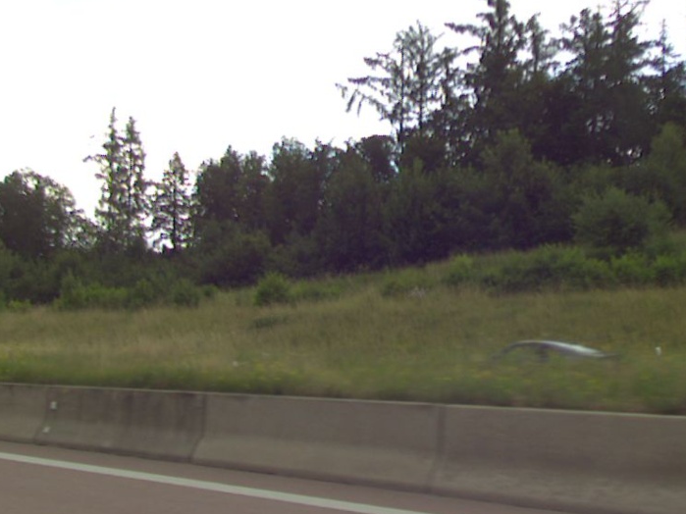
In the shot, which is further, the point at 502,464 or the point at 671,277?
the point at 671,277

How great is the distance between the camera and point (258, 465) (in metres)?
10.5

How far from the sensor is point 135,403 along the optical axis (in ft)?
40.6

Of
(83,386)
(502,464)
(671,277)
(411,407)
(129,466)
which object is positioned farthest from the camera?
(671,277)

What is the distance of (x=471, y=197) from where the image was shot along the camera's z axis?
69.5m

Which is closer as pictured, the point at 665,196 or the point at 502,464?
the point at 502,464

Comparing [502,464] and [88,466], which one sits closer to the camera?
[502,464]

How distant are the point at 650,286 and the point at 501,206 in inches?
975

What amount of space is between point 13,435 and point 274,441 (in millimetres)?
5301

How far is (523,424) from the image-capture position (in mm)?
8533

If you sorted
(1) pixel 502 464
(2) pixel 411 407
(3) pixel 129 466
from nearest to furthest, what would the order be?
(1) pixel 502 464
(2) pixel 411 407
(3) pixel 129 466

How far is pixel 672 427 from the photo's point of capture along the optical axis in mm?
7603

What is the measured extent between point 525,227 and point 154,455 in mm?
57132

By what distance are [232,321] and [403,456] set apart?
45135 millimetres

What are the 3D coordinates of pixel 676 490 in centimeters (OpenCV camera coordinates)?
(257, 175, 739)

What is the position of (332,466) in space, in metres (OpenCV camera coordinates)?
(-0.11, 2.07, 9.83)

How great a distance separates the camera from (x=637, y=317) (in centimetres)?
3721

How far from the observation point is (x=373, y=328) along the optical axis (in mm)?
45884

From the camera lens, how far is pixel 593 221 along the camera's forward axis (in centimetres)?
5318

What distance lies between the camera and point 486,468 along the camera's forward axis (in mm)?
8689

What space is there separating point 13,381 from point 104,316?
2006 inches

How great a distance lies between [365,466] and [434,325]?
112 feet

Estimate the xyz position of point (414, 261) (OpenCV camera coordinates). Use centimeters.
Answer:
(535, 40, 7246)
